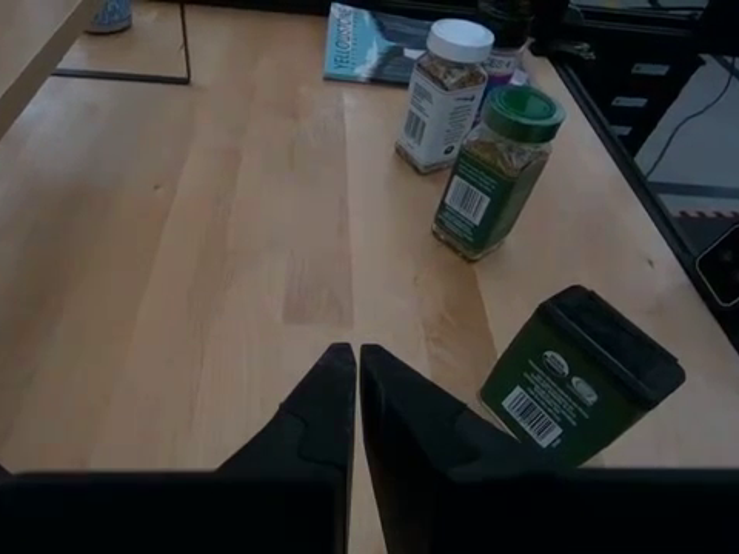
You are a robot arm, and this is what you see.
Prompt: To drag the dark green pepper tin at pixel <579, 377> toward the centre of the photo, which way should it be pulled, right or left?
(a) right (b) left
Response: b

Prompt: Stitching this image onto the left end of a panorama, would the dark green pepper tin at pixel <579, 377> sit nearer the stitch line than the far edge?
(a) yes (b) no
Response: a

